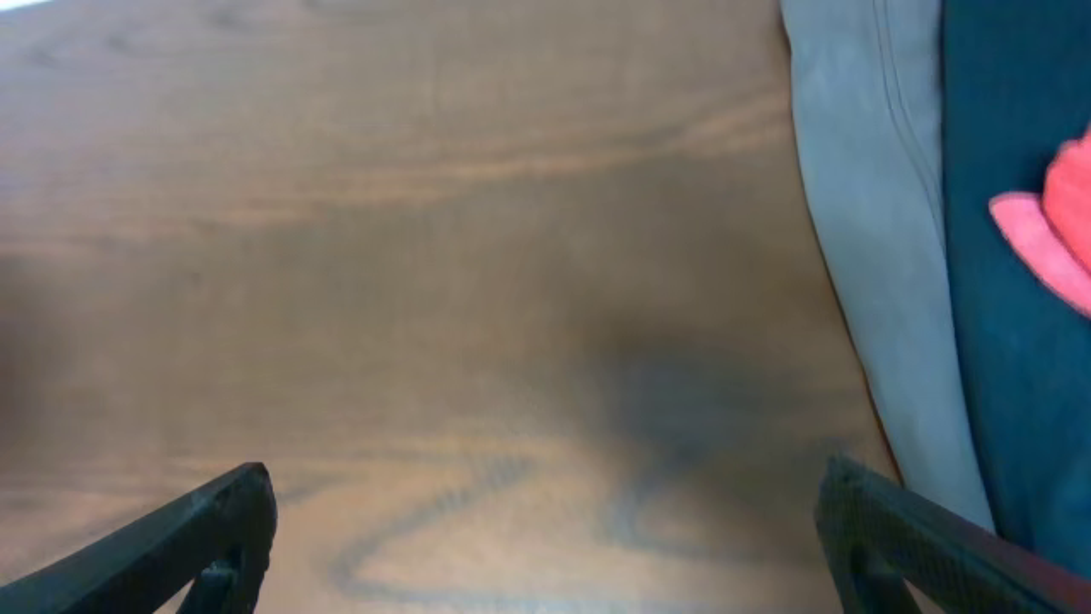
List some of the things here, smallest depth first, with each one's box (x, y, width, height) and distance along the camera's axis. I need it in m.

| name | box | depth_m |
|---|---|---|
| red cloth | [990, 136, 101, 181] | 0.231 |
| dark blue cloth | [943, 0, 148, 576] | 0.290 |

